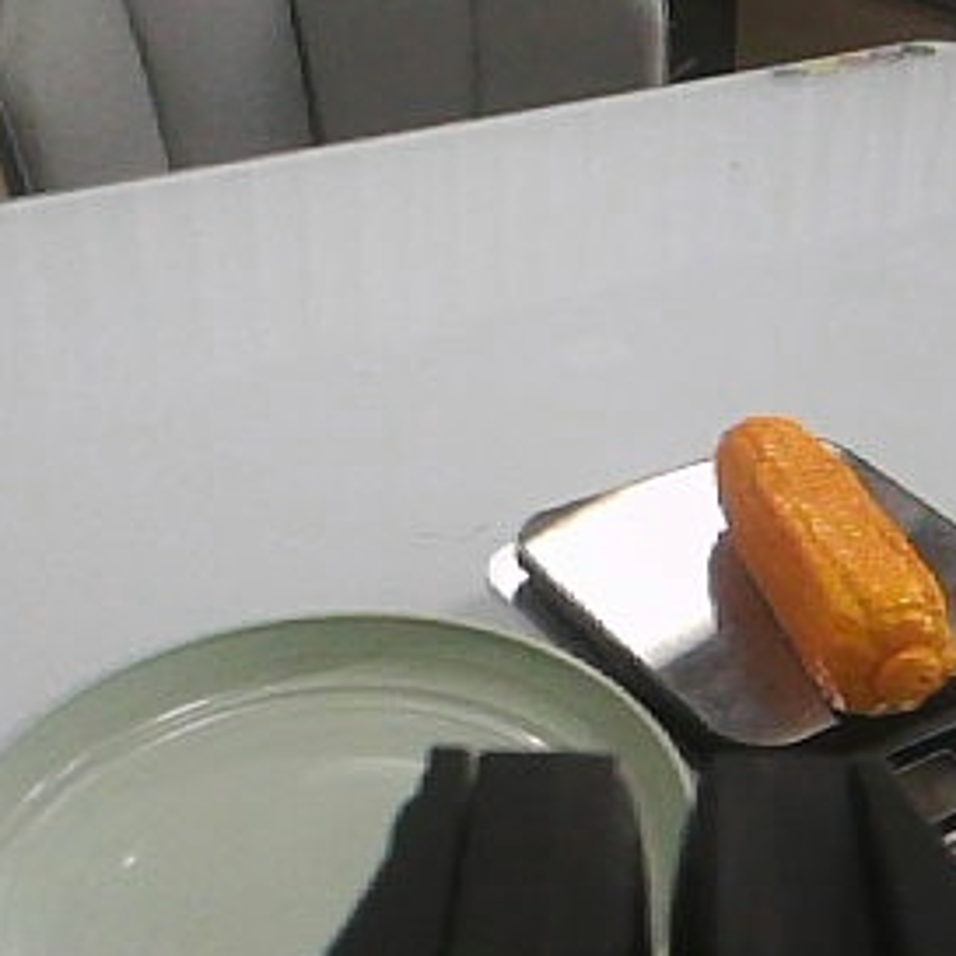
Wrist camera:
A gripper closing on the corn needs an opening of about 0.043 m.
